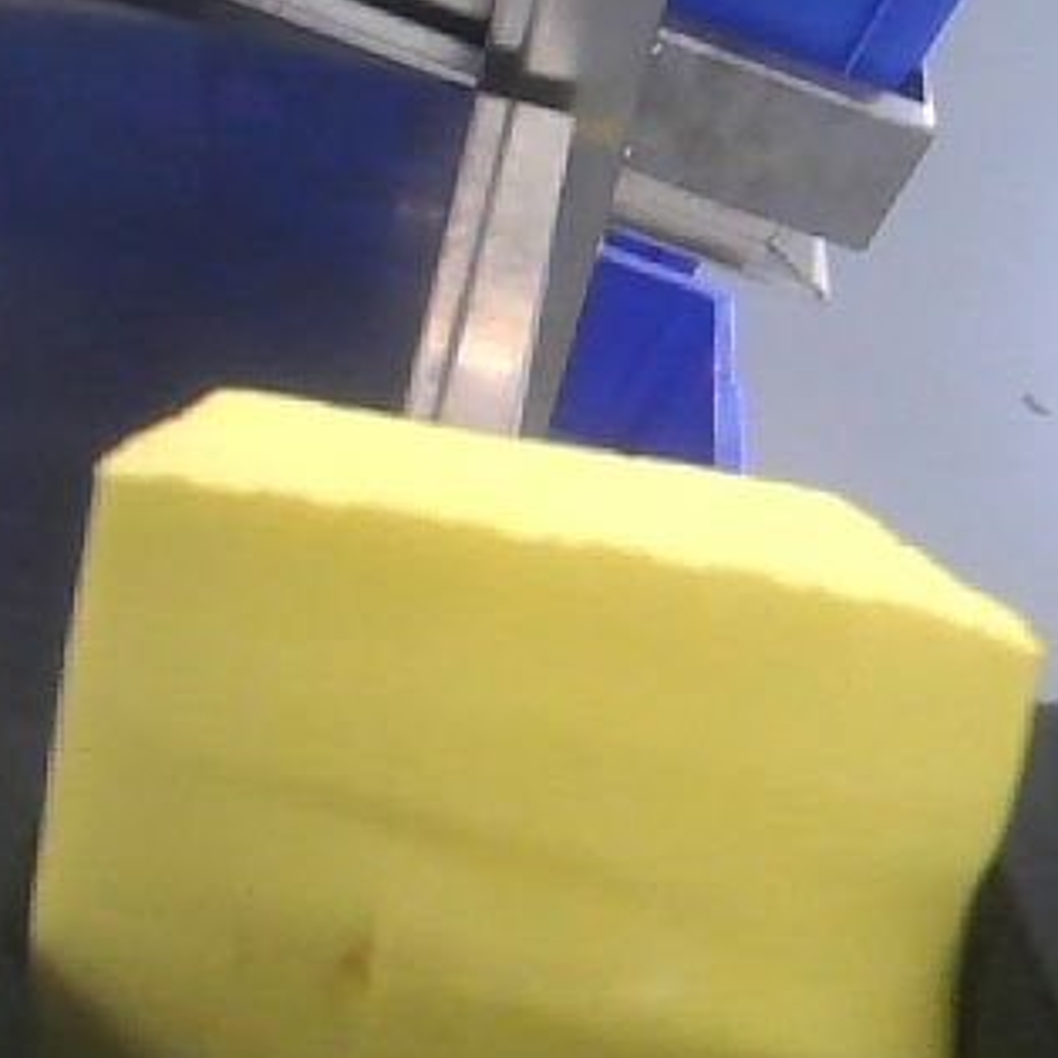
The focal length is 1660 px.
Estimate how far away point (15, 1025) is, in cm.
8.5
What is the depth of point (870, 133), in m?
0.719
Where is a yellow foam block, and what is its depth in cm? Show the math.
Position in the image: (530, 803)
Edges: (51, 792), (955, 939)
Size in pixels = √((955 - 51)² + (939 - 792)²) = 916 px
Real size ≈ 4.9 cm
Distance = focal length × real size / size in pixels = 1660 × 4.9 / 916 = 8.9 cm
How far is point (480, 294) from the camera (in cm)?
56.3
